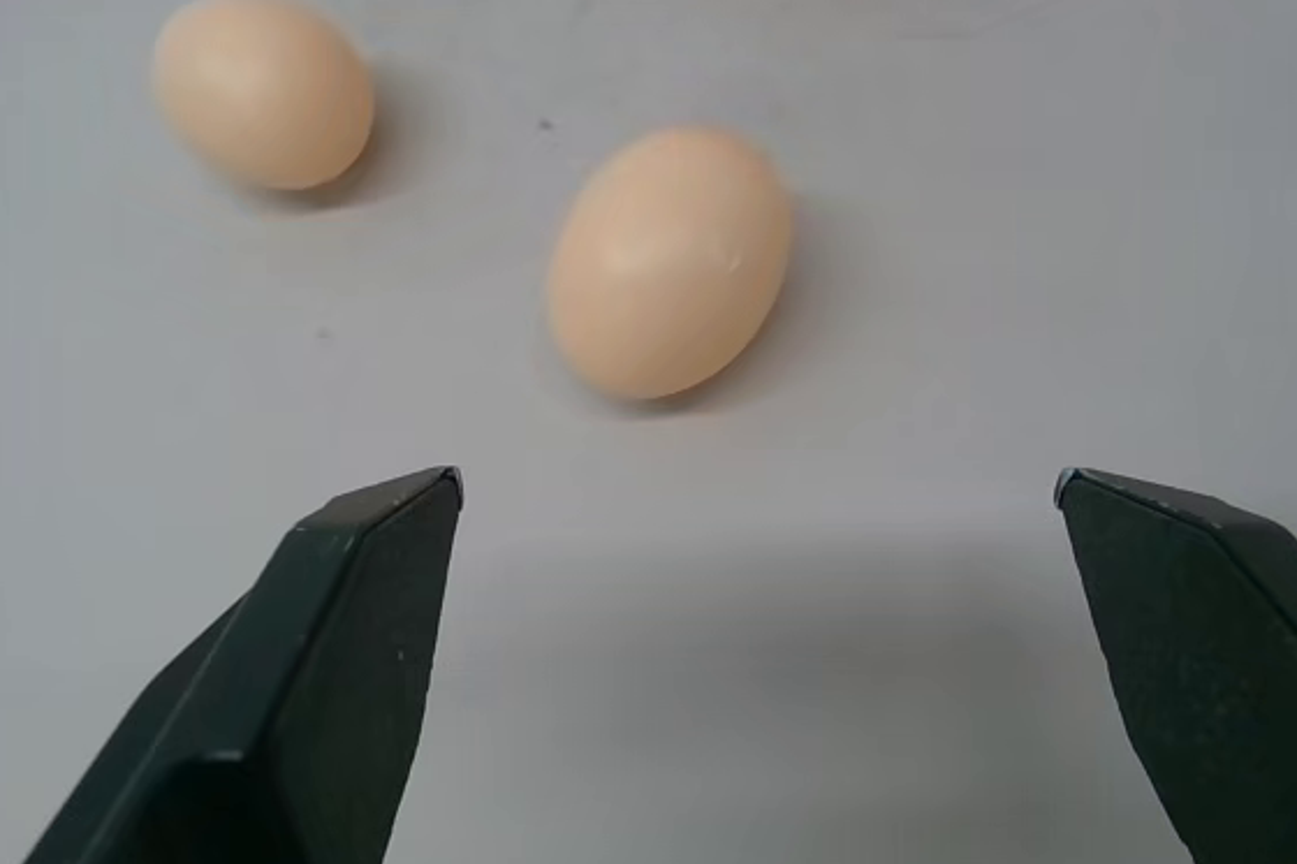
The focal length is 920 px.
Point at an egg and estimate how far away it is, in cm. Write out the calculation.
Pixel: (677, 239)
Endpoints: (625, 397), (714, 131)
Apparent span = √((714 − 625)² + (397 − 131)²) = 280 px
Actual span ≈ 4.5 cm
Distance = focal length × actual span ÷ apparent span = 920 × 4.5 ÷ 280 = 14.8 cm
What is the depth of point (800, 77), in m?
0.184
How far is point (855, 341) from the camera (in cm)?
15.8
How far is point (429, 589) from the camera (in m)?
0.091
